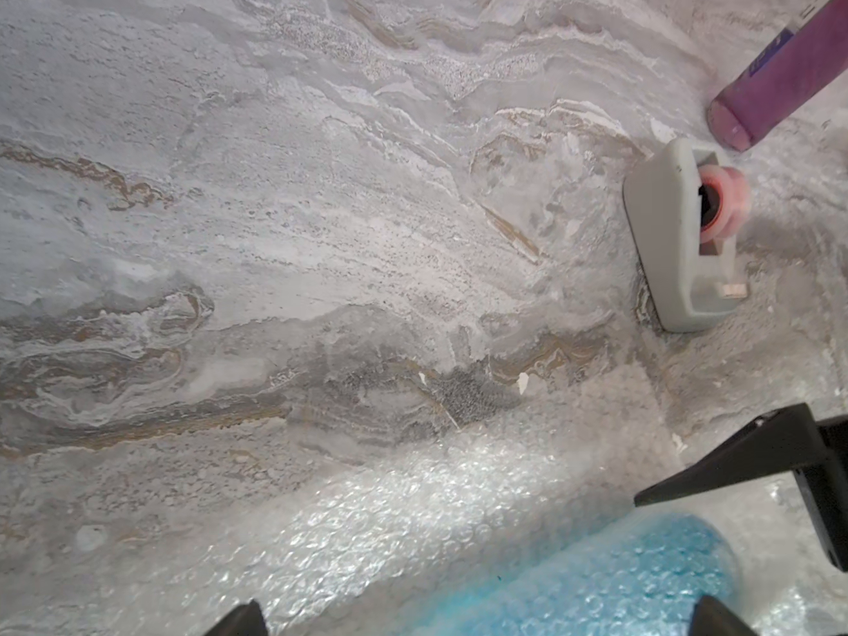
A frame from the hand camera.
Input: How far ahead of the fingertips is the purple wine bottle at (805, 64), measured along the gripper's pointing direction in inches? Leave out the unit.
Output: 12.7
Input: how much do we shift the wrist sideways to center the fingers on the purple wine bottle at (805, 64)
Give it in inches. Leave out the unit. Positive means right.
Output: +9.8
Input: Should the end effector go left or right so it's aligned with the grey tape dispenser at (684, 238)?
Output: right
Input: Find the distance between the grey tape dispenser at (684, 238) and the camera. Give it in inches. Leave out the unit.
Output: 11.3
